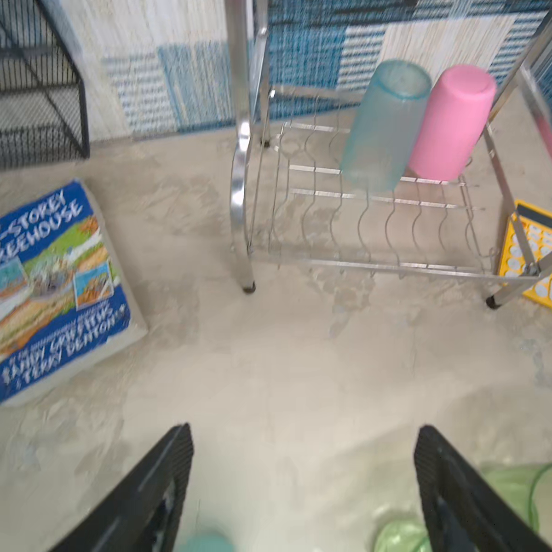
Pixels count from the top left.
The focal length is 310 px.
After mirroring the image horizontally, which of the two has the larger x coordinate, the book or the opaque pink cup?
The book
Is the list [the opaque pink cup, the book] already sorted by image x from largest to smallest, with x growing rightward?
Yes
